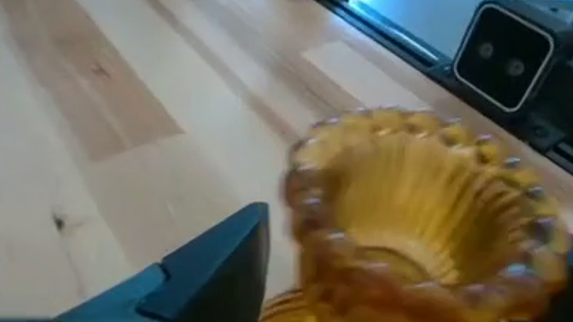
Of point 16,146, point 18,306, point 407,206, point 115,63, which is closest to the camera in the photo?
point 407,206

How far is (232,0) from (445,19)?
6.399 ft

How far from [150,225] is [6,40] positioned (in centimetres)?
15.1

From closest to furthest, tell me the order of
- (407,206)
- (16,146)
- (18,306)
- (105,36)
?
(407,206), (18,306), (16,146), (105,36)

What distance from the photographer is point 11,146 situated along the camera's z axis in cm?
19.9

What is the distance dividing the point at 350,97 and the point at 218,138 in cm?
7.8

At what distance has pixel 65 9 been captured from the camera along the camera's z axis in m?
0.289

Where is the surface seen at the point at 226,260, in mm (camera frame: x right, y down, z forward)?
(-9, 16, 78)

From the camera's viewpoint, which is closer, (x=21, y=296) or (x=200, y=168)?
(x=21, y=296)

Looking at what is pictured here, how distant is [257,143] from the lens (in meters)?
0.216

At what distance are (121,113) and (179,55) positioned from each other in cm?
5.9

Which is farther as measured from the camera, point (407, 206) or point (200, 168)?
point (200, 168)

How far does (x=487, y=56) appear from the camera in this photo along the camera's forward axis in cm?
23.9

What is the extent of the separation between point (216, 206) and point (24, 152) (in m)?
0.080

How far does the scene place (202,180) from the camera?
19.5 cm

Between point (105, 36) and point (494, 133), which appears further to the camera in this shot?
point (105, 36)

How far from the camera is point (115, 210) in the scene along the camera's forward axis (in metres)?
0.179

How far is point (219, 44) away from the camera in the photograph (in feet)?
0.916

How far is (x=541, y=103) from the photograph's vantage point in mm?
236

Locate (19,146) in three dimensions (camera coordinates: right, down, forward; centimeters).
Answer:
(-10.5, -0.6, 20.0)

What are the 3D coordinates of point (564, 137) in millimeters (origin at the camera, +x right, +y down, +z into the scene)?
(146, -12, 236)

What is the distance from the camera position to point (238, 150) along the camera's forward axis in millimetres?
211
